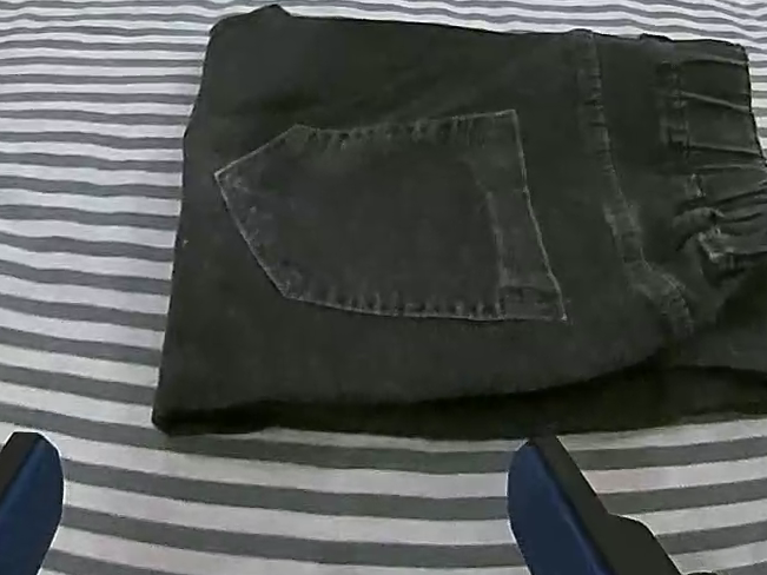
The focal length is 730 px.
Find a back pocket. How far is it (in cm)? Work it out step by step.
Position in the image: (405, 220)
Edge pixels: (241, 236), (534, 214)
Span in the image = √((534 - 241)² + (236 - 214)²) = 294 px
True span ≈ 12.7 cm
Depth = focal length · true span / span in the image = 730 · 12.7 / 294 = 31.5 cm
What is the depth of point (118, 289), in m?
0.296
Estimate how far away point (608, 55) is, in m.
0.327
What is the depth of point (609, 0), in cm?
44.9
